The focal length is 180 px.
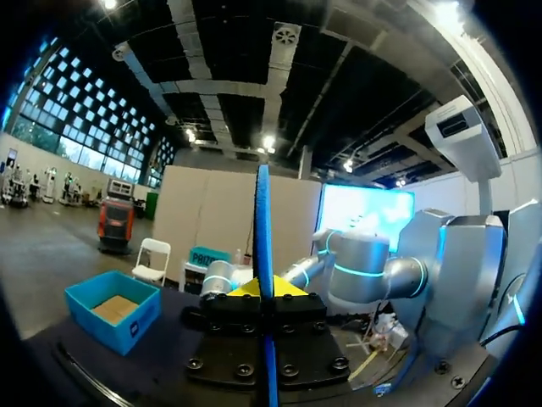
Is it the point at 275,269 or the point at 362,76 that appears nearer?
the point at 275,269

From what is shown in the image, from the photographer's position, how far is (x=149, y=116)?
5848 mm

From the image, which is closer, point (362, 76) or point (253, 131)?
point (362, 76)

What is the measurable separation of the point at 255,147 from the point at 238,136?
841 millimetres

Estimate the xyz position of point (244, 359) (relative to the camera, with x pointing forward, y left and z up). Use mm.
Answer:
(49, 10, -57)

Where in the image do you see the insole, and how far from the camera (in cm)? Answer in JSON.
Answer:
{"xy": [263, 220], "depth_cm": 10.3}

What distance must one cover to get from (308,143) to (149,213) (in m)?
6.430

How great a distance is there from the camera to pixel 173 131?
688.0 centimetres

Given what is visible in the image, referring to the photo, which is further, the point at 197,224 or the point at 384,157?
the point at 384,157

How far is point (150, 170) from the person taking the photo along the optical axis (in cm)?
664.8

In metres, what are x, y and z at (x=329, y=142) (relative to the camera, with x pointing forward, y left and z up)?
(5.822, -2.147, 2.340)

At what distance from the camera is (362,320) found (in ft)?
6.538

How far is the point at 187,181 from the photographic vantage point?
7.950 feet

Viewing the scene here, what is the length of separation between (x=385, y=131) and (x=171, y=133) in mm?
8637

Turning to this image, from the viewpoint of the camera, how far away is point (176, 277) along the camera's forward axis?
2.272m

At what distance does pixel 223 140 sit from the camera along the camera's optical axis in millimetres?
6721

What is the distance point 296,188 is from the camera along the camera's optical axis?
2.219m

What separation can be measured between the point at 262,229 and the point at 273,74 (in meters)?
4.789
